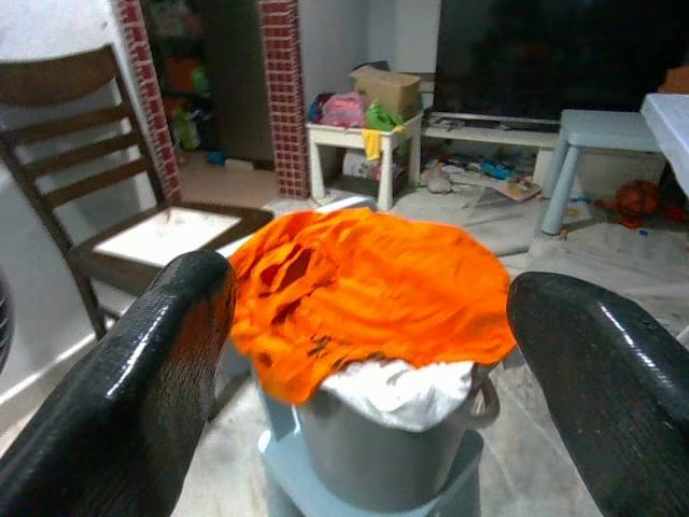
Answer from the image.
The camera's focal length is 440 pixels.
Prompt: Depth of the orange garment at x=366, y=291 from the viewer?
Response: 57.0 centimeters.

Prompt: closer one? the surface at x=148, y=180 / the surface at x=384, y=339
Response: The surface at x=384, y=339.

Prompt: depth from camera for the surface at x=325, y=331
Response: 52.5 centimeters.

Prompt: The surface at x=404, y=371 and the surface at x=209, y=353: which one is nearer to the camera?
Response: The surface at x=209, y=353.

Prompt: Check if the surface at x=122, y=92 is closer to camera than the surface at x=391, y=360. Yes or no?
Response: No.

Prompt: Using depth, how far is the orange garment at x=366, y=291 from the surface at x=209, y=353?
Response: 48.8 centimeters.

